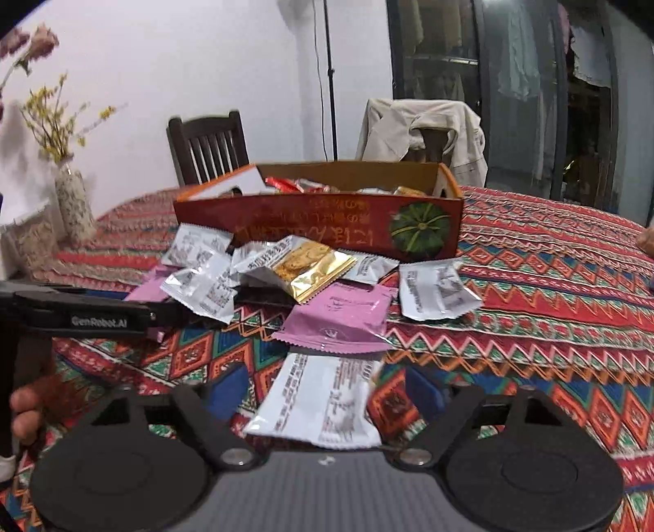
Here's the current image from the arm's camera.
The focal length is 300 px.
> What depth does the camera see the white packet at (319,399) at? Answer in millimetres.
145
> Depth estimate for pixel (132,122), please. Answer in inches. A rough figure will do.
25
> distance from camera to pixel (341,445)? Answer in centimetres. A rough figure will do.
12
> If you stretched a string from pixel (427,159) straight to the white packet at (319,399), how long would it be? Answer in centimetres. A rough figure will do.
122
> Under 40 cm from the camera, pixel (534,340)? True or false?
True.
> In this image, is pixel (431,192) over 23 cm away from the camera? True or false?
True.
